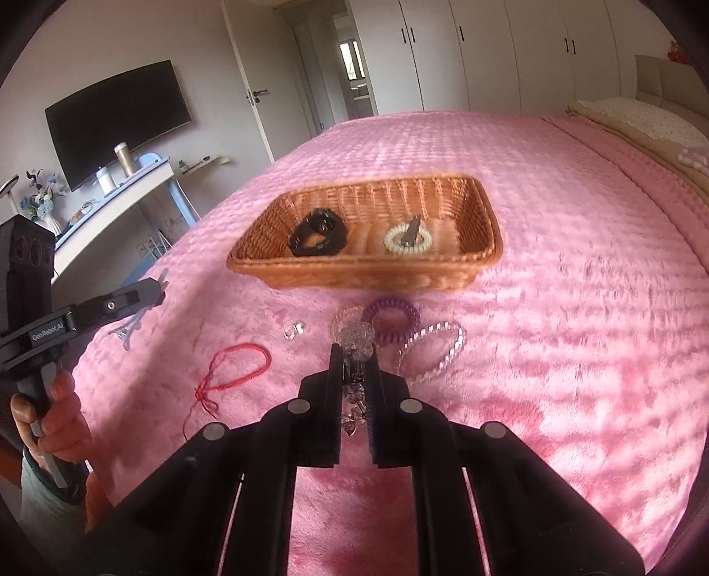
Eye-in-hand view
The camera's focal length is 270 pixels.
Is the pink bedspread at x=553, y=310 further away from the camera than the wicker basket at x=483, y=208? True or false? false
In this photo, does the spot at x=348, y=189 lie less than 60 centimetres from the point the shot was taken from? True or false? true
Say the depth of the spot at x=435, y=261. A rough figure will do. Roughly 21 centimetres from the viewpoint.
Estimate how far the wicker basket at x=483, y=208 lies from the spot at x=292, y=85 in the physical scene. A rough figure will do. Looks like 295 centimetres.
